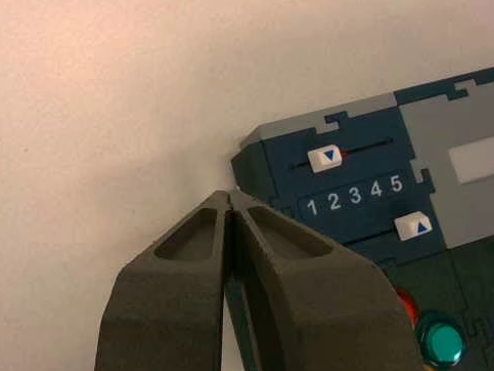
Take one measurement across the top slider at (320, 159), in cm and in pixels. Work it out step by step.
Physical span ≈ 2.1 cm
Opposite edges: (308, 163), (341, 153)
Apparent span = √((341 − 308)² + (163 − 153)²) = 34 px
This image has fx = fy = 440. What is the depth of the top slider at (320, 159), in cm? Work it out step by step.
Depth = focal length × physical span ÷ apparent span = 440 × 2.1 ÷ 34 = 27.2 cm
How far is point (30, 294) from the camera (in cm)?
33.9
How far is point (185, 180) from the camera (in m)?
0.366
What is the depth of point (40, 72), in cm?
37.4
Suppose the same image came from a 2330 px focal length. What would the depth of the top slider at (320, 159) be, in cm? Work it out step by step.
Depth = focal length × physical span ÷ apparent span = 2330 × 2.1 ÷ 34 = 143.9 cm
